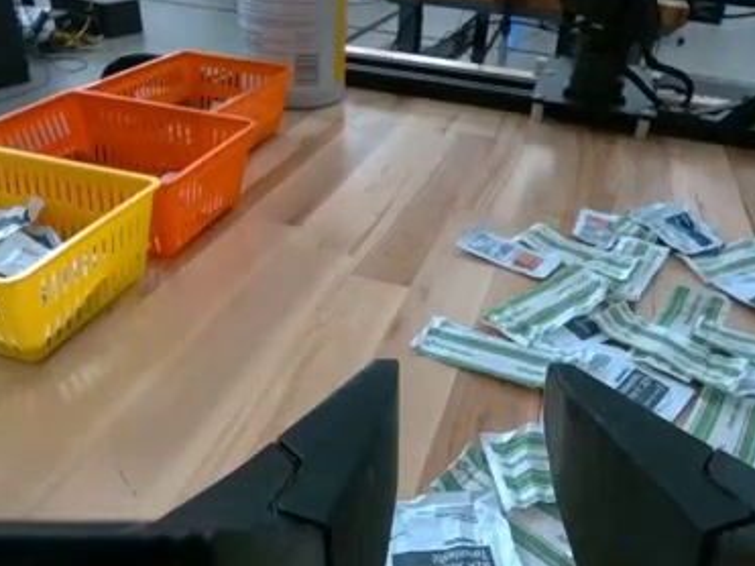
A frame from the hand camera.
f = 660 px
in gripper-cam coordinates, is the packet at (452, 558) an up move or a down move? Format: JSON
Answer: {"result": "down"}
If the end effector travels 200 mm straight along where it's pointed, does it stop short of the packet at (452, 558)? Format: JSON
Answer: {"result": false}
